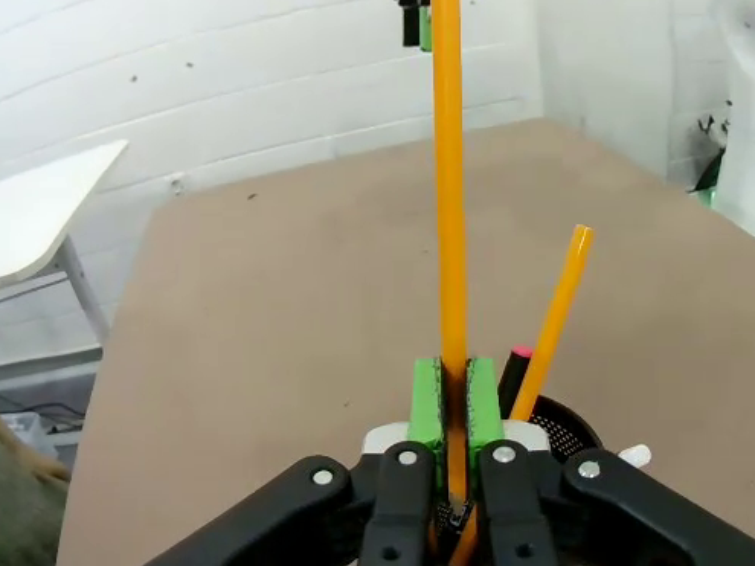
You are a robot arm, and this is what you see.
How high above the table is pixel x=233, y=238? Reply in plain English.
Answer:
It's 0 in up.
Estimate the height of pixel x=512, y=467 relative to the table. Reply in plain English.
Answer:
It's 7 in up.
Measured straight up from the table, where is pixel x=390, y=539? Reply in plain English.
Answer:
Its height is 7 in.
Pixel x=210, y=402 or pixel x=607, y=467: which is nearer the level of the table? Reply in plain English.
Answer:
Pixel x=210, y=402 is lower.
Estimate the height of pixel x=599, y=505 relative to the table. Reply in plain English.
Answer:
It's 7 in up.
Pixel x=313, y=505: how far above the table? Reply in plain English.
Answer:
Its height is 7 in.
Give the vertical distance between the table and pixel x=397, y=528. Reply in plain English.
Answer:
Its height is 7 in.
